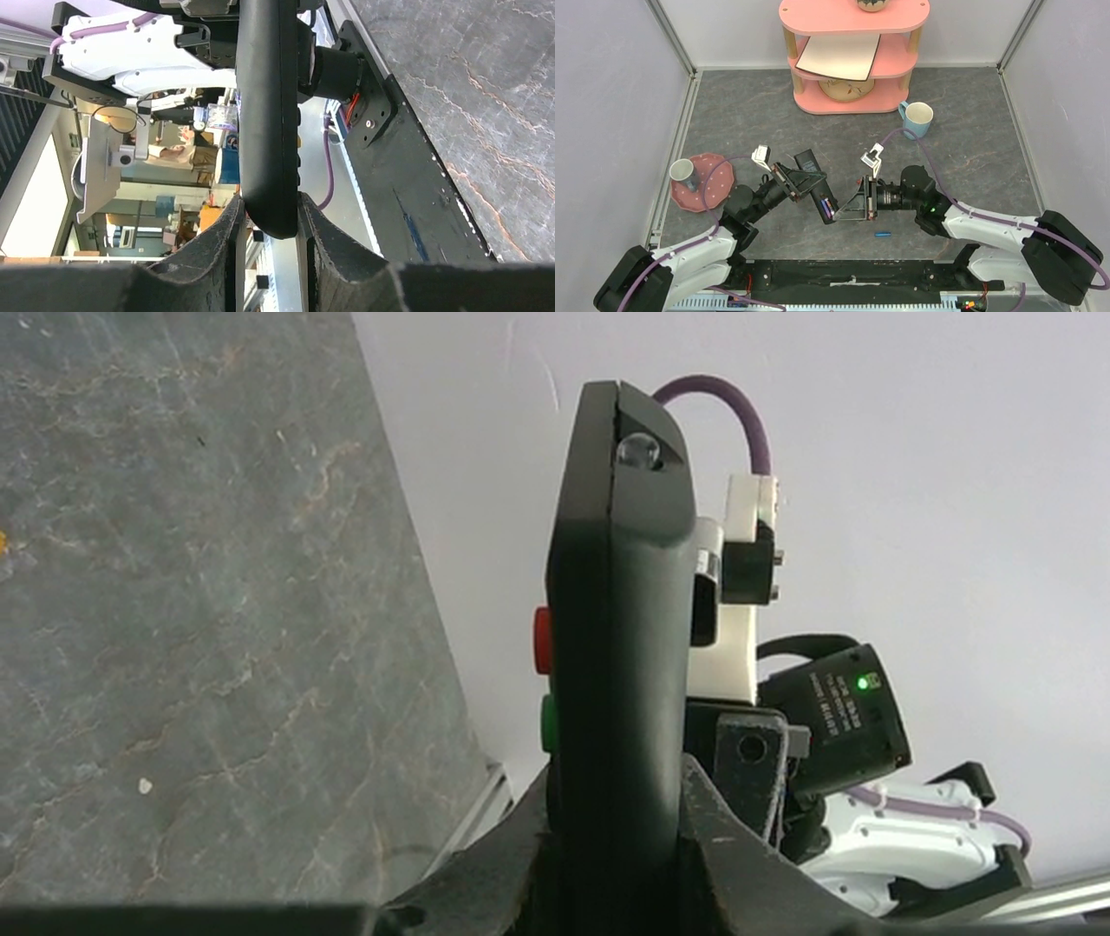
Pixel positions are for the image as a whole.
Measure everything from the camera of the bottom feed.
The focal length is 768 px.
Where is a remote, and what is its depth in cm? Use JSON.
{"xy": [622, 598], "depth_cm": 7.8}
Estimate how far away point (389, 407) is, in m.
0.755
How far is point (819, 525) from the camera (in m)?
0.777
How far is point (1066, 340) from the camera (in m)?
0.738
